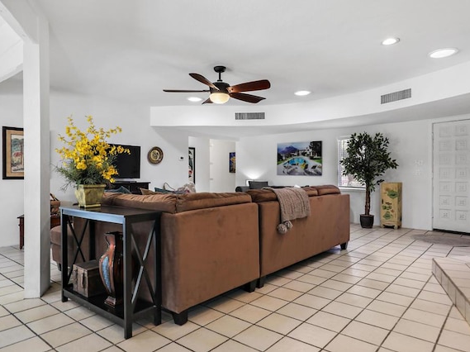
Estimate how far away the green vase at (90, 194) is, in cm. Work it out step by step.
Opposite edges: (75, 194), (104, 194)
True span ≈ 24.7 cm
Apparent span = 104 - 75 = 29 px
Focal length ≈ 310 px
Depth = focal length · true span / apparent span = 310 · 24.7 / 29 = 264.0 cm
